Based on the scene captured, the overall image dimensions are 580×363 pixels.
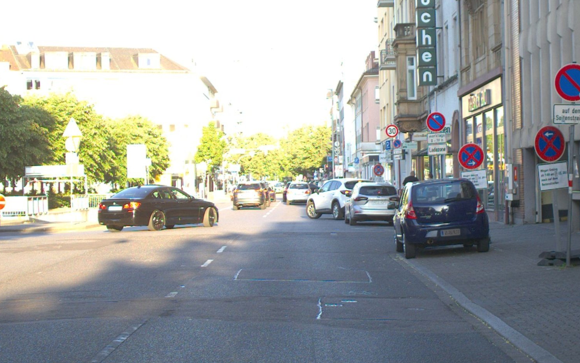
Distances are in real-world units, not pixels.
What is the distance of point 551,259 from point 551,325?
29.9 feet

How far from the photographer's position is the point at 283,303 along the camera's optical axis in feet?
55.3

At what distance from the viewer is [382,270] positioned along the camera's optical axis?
2325 cm

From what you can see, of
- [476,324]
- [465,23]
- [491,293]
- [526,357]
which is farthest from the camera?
[465,23]

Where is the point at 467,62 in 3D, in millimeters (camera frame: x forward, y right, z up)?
(51761, 6909, 4610)

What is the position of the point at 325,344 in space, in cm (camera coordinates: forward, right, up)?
(1275, 34, -155)

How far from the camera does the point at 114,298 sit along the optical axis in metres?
17.6

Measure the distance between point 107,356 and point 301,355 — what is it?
67.5 inches

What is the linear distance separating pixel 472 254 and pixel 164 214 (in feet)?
58.4

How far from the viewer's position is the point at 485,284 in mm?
19553

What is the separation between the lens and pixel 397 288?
19.4 m

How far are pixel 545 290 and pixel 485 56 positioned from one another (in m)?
28.7

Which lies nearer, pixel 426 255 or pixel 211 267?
pixel 211 267

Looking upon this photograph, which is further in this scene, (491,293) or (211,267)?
(211,267)

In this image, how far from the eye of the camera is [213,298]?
17307 mm

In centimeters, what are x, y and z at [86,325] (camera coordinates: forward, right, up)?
(1438, -219, -154)

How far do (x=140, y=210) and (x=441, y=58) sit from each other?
1834 centimetres

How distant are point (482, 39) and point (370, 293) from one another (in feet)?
96.3

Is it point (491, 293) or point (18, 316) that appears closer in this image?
point (18, 316)

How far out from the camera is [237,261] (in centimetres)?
2524

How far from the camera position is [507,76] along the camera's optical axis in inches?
1582

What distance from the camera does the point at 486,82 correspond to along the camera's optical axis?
44.6 m

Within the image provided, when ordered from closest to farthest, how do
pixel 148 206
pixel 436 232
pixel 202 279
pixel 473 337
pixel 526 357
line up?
pixel 526 357, pixel 473 337, pixel 202 279, pixel 436 232, pixel 148 206
